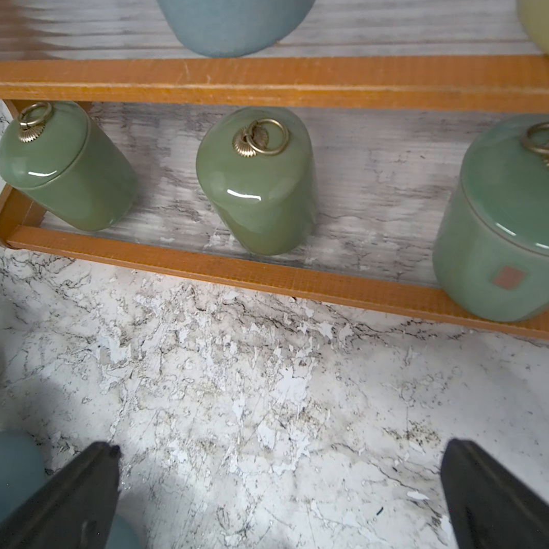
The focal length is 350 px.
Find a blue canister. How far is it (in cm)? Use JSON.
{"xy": [233, 6], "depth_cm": 13.4}
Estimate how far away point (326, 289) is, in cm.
24.7
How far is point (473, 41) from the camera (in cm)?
13.3
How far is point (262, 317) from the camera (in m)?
0.275
